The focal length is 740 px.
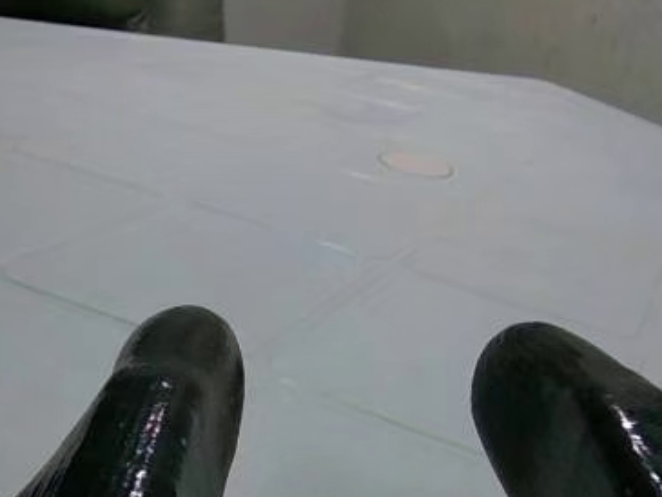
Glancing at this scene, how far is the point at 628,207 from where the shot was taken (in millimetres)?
492

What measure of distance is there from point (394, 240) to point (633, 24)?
74.6 cm

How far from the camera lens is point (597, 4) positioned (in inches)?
39.50

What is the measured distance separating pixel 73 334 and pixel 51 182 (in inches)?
5.59

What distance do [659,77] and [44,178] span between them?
2.666ft

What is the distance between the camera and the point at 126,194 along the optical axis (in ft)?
1.186

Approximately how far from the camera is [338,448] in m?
0.213

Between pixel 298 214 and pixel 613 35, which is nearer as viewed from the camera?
pixel 298 214

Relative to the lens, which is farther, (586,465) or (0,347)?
(0,347)

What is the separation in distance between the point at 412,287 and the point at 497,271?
0.055 meters

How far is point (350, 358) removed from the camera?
26.1 centimetres

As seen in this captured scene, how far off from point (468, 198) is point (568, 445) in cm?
37.8

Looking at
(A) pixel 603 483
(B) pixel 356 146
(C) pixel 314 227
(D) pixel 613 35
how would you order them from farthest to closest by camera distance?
1. (D) pixel 613 35
2. (B) pixel 356 146
3. (C) pixel 314 227
4. (A) pixel 603 483

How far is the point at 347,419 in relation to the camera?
227 millimetres

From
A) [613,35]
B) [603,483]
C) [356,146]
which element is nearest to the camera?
[603,483]

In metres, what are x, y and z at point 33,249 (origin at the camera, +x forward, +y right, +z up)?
(0.293, -0.120, 0.000)

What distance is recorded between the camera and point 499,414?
97 mm

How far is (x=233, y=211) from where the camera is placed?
14.35 inches

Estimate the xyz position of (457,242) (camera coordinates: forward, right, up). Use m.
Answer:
(0.377, 0.064, 0.003)

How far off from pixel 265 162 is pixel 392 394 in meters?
0.230

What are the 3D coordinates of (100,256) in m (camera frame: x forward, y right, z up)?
(0.296, -0.094, -0.003)

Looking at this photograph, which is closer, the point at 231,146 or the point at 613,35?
the point at 231,146

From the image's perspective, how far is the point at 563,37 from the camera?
105.2cm
